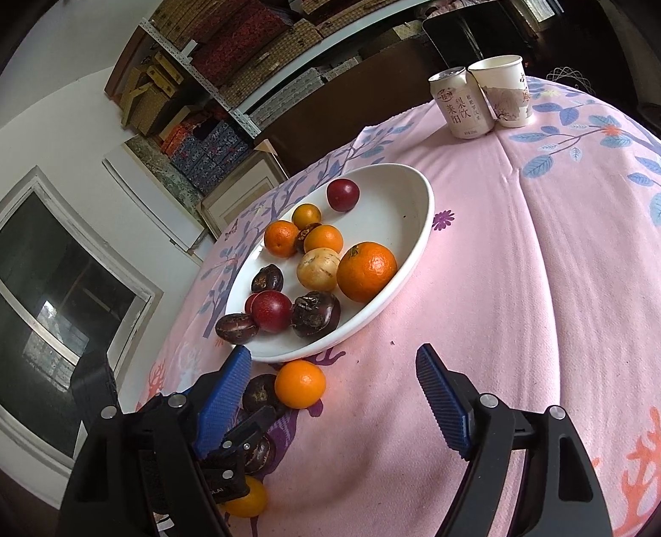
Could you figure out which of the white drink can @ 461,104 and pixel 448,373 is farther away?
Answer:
the white drink can @ 461,104
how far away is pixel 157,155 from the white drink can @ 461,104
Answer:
~67.8 in
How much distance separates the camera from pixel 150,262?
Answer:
~47.2 in
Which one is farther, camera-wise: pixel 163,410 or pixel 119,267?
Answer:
pixel 119,267
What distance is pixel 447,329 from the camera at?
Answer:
~6.0 in
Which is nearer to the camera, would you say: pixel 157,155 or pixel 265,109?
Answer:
pixel 265,109
